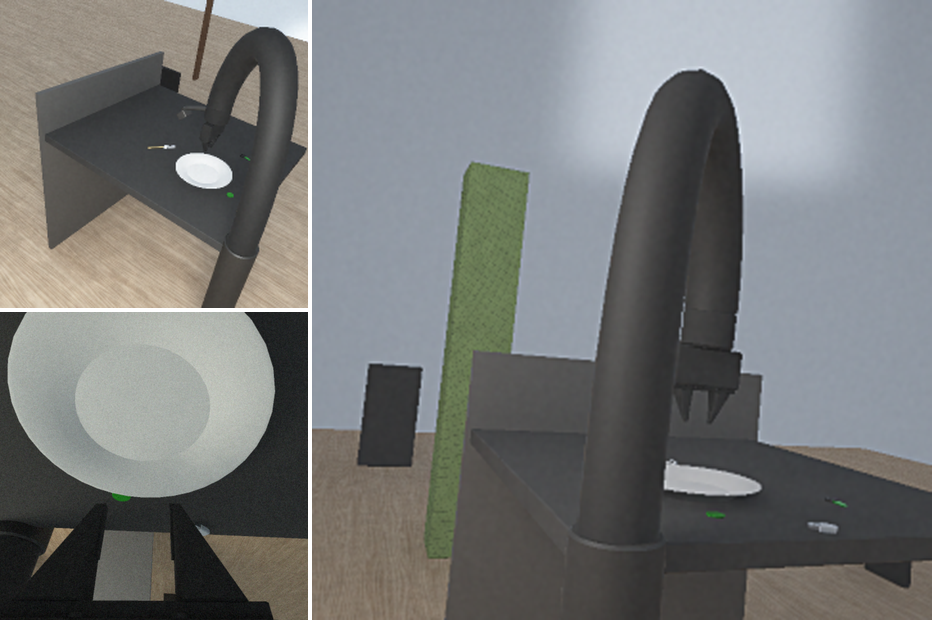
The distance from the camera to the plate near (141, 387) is 0.17m.
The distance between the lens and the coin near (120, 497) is 0.27m.
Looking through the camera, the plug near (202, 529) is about 0.31m away.
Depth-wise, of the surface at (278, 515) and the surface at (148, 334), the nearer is the surface at (148, 334).
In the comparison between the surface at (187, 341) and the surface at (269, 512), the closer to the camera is the surface at (187, 341).
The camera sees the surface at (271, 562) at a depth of 1.94m.
